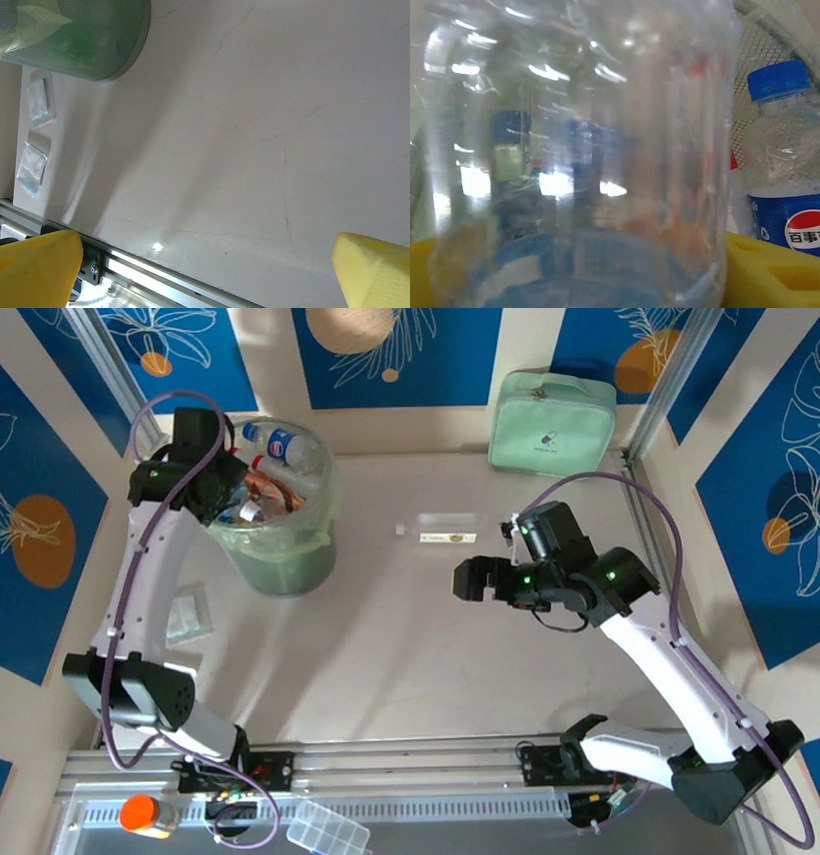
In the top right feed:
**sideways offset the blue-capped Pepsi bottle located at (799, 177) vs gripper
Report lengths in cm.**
From here, 10.9 cm right.

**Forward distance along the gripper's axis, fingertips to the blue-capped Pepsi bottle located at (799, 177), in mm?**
68 mm along the approach axis.

